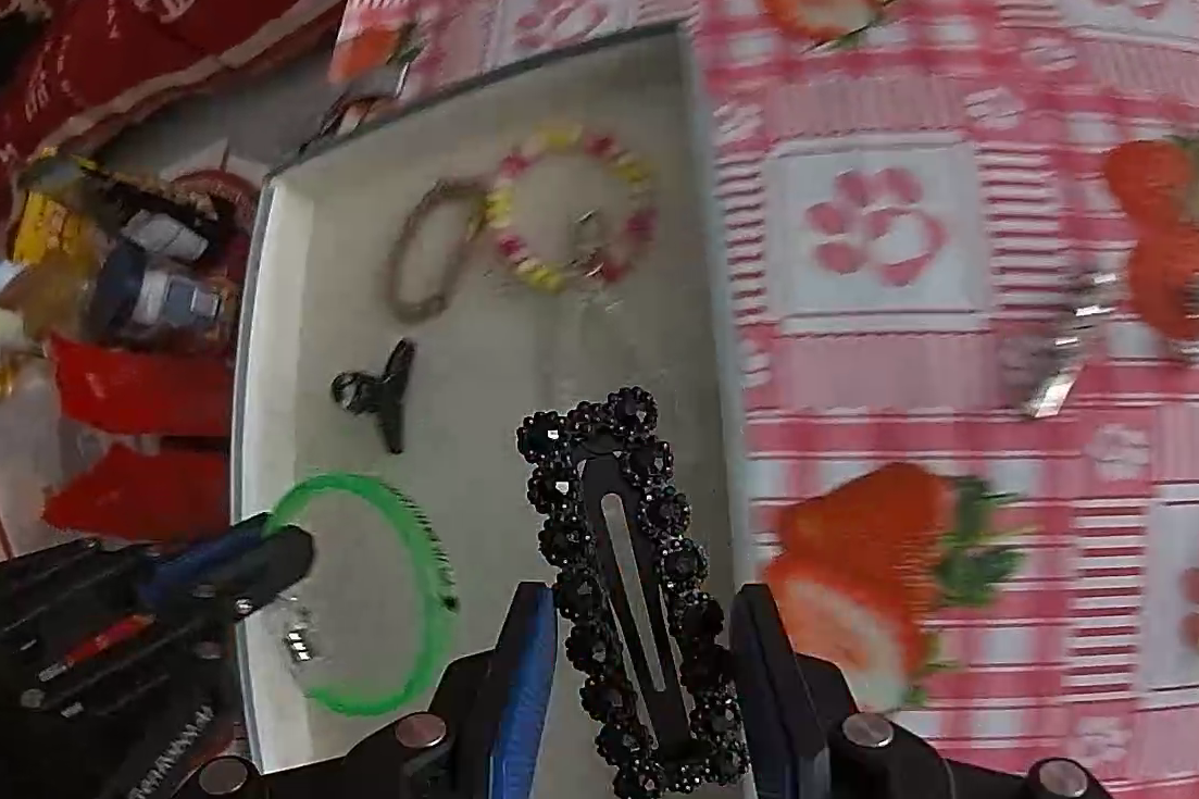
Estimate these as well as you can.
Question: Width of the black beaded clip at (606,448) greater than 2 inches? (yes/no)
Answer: no

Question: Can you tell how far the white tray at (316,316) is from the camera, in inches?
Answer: 11.0 inches

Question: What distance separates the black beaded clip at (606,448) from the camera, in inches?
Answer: 4.8 inches

